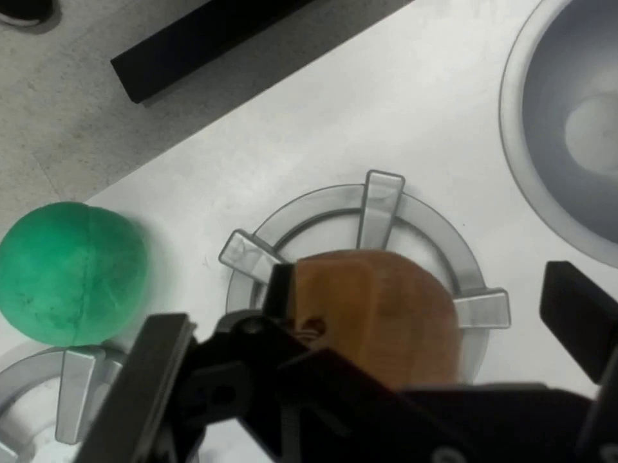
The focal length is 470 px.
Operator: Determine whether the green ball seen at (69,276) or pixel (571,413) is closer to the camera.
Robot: Pixel (571,413)
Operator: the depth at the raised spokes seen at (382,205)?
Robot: Around 0.226m
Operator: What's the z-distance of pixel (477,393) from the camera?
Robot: Around 0.093m
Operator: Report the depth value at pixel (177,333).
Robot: Around 0.111m
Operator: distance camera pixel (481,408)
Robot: Around 0.089m
